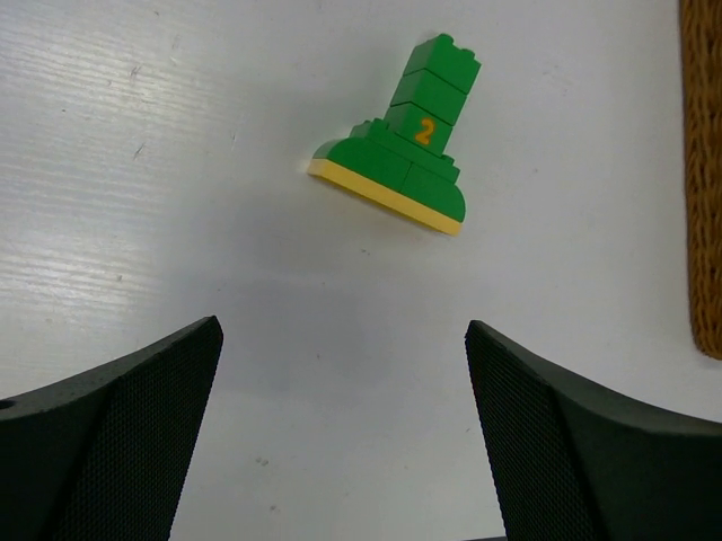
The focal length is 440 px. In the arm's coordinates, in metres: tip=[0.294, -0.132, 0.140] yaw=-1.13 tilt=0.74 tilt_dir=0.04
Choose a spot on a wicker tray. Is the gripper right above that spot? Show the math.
Wicker tray: at (702, 169)
Spot straight below the gripper: (279, 259)
Offset right in the image ≈ 0.340 m
Offset up in the image ≈ 0.057 m
Image right, in the arm's axes = (cos(yaw), sin(yaw)) = (cos(-1.13), sin(-1.13)) = (0.427, -0.904)
Image up, in the arm's axes = (-sin(yaw), cos(yaw)) = (0.904, 0.427)
Move = offset right × image right + offset up × image up = 0.340 × (0.427, -0.904) + 0.057 × (0.904, 0.427) = (0.197, -0.283) m
New position = tip + move = (0.294, -0.132) + (0.197, -0.283) = (0.491, -0.415) m
Distance to move = √(0.197² + (-0.283)²) = 0.345 m
Lined up (within 0.02 m)? 0.345 ≥ 0.02, so no
